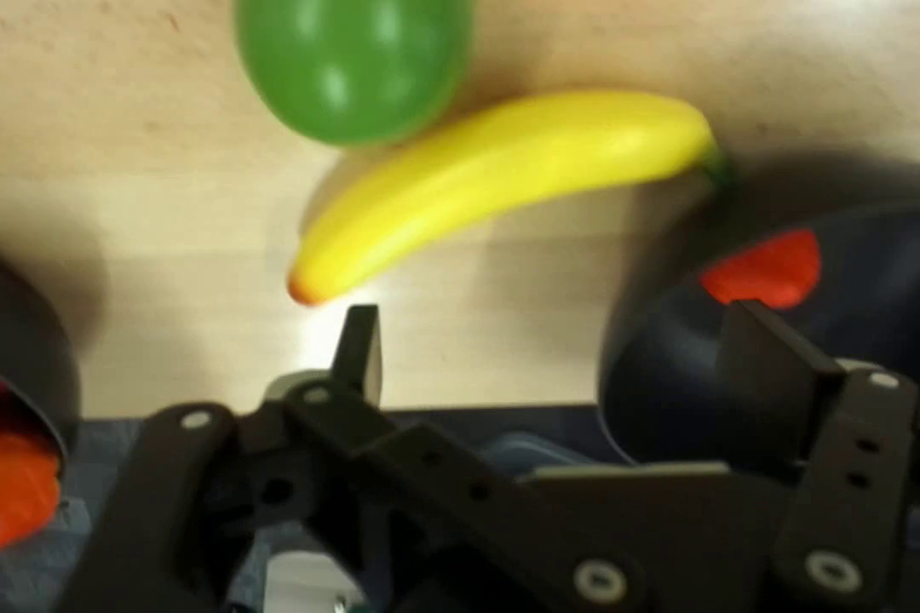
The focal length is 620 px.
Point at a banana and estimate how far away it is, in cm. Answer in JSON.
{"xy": [549, 146], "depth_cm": 20.7}
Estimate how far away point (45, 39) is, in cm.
21.9
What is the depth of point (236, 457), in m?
0.100
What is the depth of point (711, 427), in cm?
28.8
